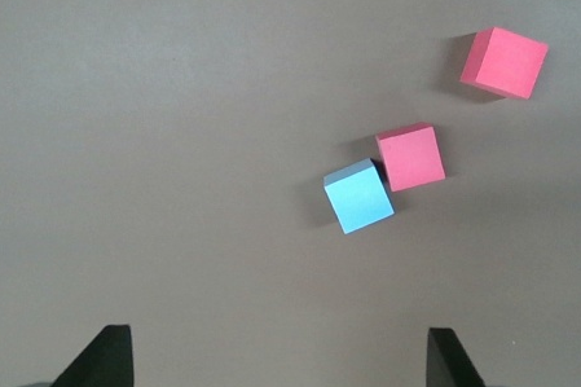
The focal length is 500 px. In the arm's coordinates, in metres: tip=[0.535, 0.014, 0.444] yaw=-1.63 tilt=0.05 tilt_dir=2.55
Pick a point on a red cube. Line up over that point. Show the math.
Red cube: at (410, 157)
Where the gripper would land: (311, 171)
Offset right in the image: about 0.110 m
Offset up in the image: about 0.022 m
Image right, in the arm's axes = (cos(yaw), sin(yaw)) = (cos(-1.63), sin(-1.63)) = (-0.059, -0.998)
Image up, in the arm's axes = (-sin(yaw), cos(yaw)) = (0.998, -0.059)
Move = offset right * image right + offset up * image up = 0.110 * (-0.059, -0.998) + 0.022 * (0.998, -0.059) = (0.015, -0.111) m
Target = tip + move = (0.535, 0.014) + (0.015, -0.111) = (0.550, -0.097) m
Length of the move = sqrt(0.015^2 + (-0.111)^2) = 0.112 m
Lined up to begin with (within 0.02 m)? 0.112 >= 0.02, so no
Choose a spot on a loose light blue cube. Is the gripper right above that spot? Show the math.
Loose light blue cube: at (359, 199)
Where the gripper would land: (311, 171)
Offset right in the image: about 0.054 m
Offset up in the image: about -0.025 m
Image right, in the arm's axes = (cos(yaw), sin(yaw)) = (cos(-1.63), sin(-1.63)) = (-0.059, -0.998)
Image up, in the arm's axes = (-sin(yaw), cos(yaw)) = (0.998, -0.059)
Move = offset right * image right + offset up * image up = 0.054 * (-0.059, -0.998) + (-0.025) * (0.998, -0.059) = (-0.028, -0.052) m
Target = tip + move = (0.535, 0.014) + (-0.028, -0.052) = (0.507, -0.038) m
Length of the move = sqrt((-0.028)^2 + (-0.052)^2) = 0.059 m
Lined up (within 0.02 m)? 0.059 >= 0.02, so no
